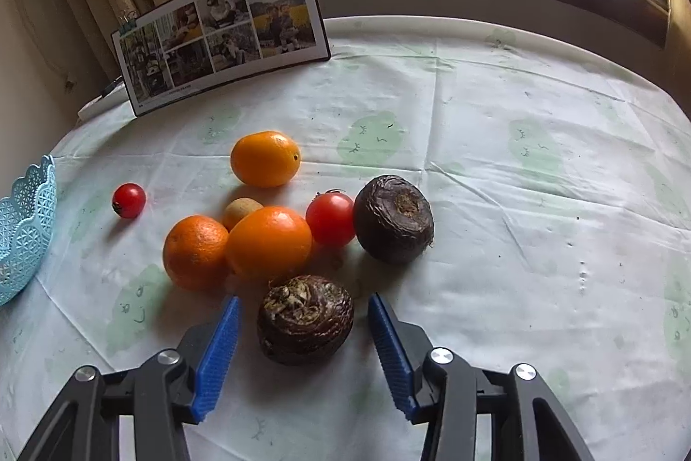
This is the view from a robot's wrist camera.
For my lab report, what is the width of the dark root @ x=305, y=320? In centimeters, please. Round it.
4 cm
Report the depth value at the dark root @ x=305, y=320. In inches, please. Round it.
4 in
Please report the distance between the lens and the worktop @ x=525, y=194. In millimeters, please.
138 mm
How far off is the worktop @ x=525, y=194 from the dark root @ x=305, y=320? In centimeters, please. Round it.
14 cm
